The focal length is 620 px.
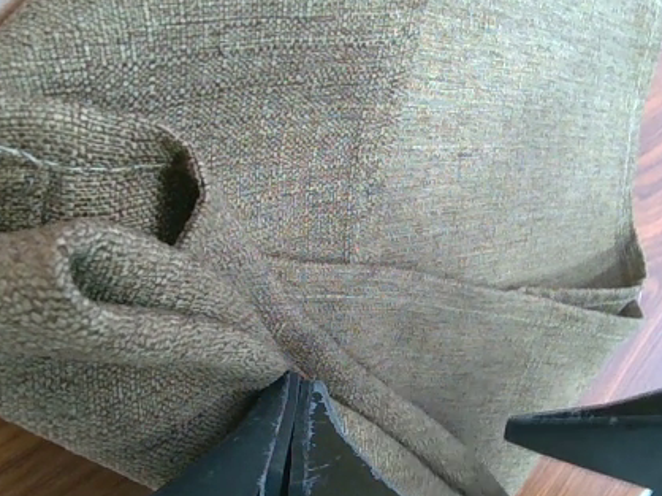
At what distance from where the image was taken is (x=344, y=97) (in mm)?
152

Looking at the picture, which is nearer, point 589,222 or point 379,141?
point 379,141

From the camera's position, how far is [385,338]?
17.8cm

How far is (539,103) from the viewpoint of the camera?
217 mm

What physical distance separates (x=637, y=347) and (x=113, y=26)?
1.135ft

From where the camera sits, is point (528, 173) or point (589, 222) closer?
point (528, 173)

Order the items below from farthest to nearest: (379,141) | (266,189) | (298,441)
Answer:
(379,141) → (266,189) → (298,441)

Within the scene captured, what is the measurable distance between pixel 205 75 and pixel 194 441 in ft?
0.242

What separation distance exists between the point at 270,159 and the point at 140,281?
4.5 cm

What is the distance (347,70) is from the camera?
15.1 cm

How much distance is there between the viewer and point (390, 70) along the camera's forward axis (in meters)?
0.161

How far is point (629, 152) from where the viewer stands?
278mm

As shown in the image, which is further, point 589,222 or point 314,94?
point 589,222

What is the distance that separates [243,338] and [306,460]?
41mm

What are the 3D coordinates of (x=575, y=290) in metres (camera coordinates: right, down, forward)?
(0.098, 0.017, 0.246)

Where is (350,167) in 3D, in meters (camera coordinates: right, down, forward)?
(0.005, -0.020, 0.158)

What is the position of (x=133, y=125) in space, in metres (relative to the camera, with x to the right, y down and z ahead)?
(-0.036, -0.022, 0.113)

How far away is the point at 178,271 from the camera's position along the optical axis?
0.383 ft

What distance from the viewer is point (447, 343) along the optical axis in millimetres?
199

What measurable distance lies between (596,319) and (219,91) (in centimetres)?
19.6

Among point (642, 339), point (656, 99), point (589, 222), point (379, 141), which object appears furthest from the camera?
point (642, 339)

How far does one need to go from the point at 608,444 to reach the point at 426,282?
0.078 metres

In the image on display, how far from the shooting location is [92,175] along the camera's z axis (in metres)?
0.110
